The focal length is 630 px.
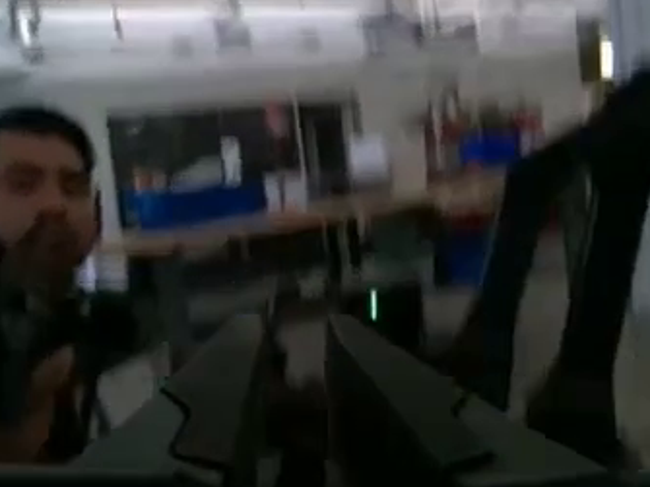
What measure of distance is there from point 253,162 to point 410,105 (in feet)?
4.352

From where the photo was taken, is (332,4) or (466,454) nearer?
(466,454)

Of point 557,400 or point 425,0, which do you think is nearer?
point 557,400

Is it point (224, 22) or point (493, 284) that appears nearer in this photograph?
point (493, 284)

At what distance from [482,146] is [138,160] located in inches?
99.46

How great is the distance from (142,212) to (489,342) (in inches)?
88.10

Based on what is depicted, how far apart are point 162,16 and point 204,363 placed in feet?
16.642

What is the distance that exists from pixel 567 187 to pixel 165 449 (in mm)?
467

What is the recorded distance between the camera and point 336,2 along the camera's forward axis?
4.946m

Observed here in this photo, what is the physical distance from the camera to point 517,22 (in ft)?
17.033

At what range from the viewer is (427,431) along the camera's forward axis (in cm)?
6.9

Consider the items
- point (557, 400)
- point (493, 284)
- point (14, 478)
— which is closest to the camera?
point (14, 478)

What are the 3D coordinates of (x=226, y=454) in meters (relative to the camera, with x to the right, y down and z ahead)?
(-0.010, 0.021, 0.061)

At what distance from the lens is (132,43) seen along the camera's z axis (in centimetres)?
463.9

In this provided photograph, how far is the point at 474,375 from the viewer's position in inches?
18.08

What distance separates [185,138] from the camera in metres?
4.766

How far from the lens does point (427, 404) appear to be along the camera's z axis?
0.244ft

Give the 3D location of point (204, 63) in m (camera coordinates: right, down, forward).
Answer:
(-0.935, -1.394, 4.773)

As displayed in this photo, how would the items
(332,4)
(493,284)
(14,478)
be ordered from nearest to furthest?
1. (14,478)
2. (493,284)
3. (332,4)

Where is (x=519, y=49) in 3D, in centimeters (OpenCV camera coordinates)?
(150.4, -153.5, 520.8)

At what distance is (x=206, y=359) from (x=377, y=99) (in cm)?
513.5

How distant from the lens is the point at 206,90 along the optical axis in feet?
15.707

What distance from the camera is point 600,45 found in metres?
5.311
